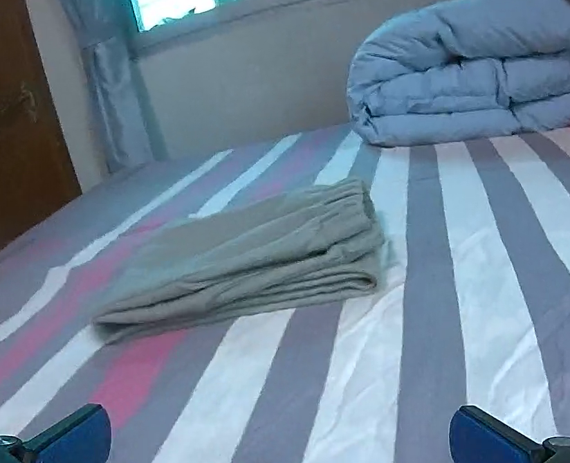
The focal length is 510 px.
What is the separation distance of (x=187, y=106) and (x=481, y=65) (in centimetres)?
121.6

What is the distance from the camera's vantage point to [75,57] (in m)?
1.78

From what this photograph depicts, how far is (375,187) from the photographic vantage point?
0.73 m

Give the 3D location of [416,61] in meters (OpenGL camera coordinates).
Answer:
(0.249, 0.329, -0.917)

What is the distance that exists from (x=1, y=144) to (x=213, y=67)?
0.98 meters

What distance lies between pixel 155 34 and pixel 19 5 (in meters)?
0.61

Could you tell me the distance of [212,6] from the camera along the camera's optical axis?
182.6 centimetres

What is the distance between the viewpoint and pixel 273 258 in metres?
0.46

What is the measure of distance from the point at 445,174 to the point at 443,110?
0.26 metres

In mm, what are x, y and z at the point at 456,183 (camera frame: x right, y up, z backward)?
(233, 68, -667)

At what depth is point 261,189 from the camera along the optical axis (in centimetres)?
86.6

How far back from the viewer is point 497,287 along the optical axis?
0.40 metres

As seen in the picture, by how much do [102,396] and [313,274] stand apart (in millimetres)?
213

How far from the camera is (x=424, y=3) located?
1640 millimetres

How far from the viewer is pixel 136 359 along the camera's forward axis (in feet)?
1.43

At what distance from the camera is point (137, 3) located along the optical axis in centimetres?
185.2

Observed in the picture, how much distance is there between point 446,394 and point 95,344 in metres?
0.35

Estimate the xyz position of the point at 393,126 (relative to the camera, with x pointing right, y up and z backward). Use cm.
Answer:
(20.3, 20.0, -93.8)

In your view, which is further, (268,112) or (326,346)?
(268,112)

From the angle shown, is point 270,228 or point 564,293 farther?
point 270,228

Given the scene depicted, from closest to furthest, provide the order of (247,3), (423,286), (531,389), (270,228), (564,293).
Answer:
(531,389)
(564,293)
(423,286)
(270,228)
(247,3)

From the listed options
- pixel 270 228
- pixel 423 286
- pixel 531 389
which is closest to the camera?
pixel 531 389

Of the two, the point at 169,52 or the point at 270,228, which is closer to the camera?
the point at 270,228
